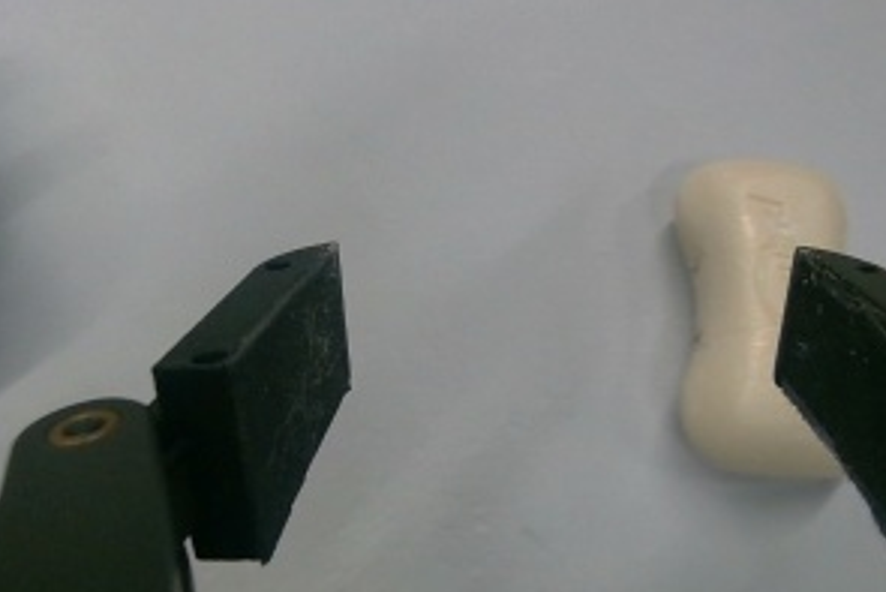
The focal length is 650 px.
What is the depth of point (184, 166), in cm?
21.1
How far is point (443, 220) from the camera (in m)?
0.21
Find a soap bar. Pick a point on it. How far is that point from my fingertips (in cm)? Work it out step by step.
Where the fingertips would meet: pixel (551, 275), depth ~ 10.8 cm
Soap bar: pixel (758, 205), depth ~ 18.5 cm
Forward = object depth - fingertip depth = 18.5 - 10.8 = 7.7 cm
Right of the fingertips ~ 6.2 cm
Down from the fingertips ~ -2.3 cm
Total distance = sqrt(forward**2 + right**2 + down**2) = sqrt(7.7**2 + 6.2**2 + (-2.3)**2) = 10.1 cm
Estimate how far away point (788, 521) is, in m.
0.18
